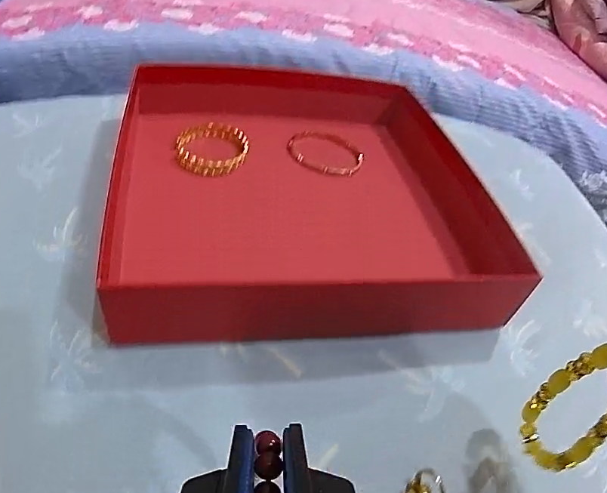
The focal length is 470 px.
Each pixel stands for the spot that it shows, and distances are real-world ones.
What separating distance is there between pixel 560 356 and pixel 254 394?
21.2 cm

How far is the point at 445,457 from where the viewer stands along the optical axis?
214 millimetres

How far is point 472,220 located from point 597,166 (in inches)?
16.37

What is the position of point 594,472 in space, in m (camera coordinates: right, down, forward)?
(0.184, 0.129, 0.220)

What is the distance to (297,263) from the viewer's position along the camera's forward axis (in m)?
0.29

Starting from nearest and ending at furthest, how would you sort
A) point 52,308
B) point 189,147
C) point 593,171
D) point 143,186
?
point 52,308
point 143,186
point 189,147
point 593,171

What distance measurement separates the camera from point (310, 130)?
40.5cm

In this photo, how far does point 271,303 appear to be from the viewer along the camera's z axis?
21.6 cm

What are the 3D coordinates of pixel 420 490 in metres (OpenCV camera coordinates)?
(0.059, 0.115, 0.196)

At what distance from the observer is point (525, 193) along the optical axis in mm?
417

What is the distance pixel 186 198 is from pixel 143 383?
14.1cm

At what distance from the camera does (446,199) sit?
0.35 metres

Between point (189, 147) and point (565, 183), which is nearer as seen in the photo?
point (189, 147)

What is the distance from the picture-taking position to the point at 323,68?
47.7 centimetres

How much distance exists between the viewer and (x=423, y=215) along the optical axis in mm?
349

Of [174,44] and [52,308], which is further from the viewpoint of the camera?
[174,44]

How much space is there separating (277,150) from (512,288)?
0.694ft

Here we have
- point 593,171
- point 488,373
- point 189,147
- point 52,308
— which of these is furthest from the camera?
point 593,171

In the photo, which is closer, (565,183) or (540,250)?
(540,250)

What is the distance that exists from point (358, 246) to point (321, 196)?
0.173 ft

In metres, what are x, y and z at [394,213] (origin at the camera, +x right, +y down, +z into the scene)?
(0.068, -0.026, 0.344)

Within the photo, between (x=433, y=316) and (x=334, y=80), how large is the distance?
23.8 centimetres

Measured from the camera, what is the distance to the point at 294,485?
3.34 inches
